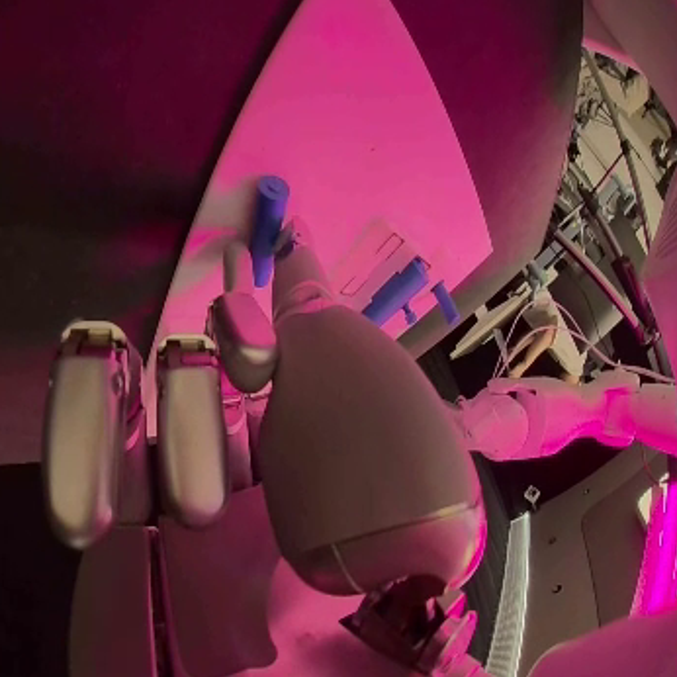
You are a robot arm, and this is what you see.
Q1. Where along the depth axis is the peg at x=267, y=218, counting from the camera (millimetres)?
A1. 107 mm

Q2. Estimate how far the peg at x=267, y=218 lies from pixel x=490, y=159 in the physical scene. [millimetres]
A2. 190 mm

Q3. Report the depth value at pixel x=355, y=124. [millimetres]
A3. 103 mm

